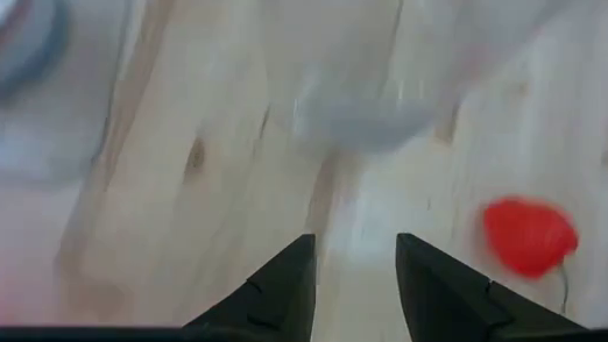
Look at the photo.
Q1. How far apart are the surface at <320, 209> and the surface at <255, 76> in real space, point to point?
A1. Approximately 3.1 inches.

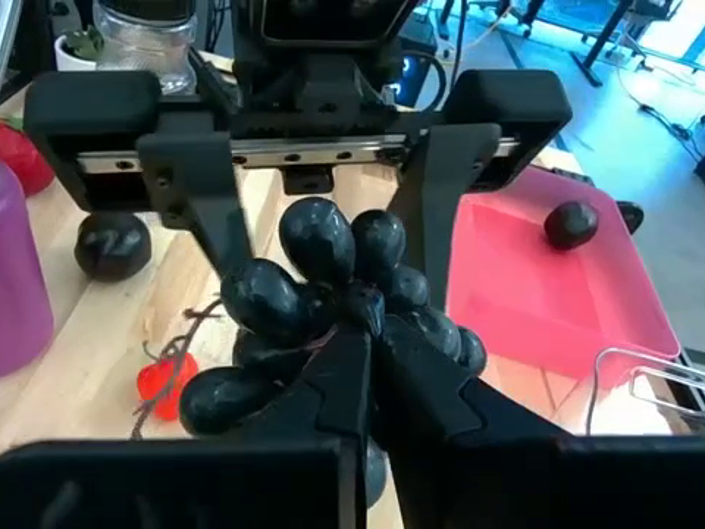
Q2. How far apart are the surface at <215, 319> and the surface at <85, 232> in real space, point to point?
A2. Approximately 4.6 inches.

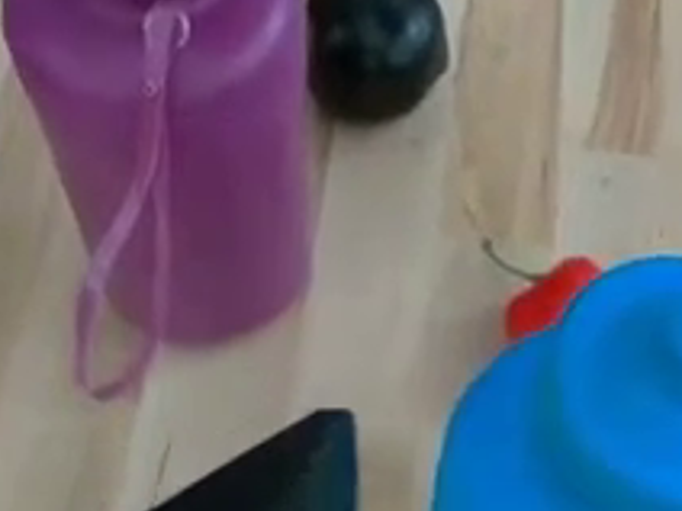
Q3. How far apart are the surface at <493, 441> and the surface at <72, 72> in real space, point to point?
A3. Approximately 5.2 inches.

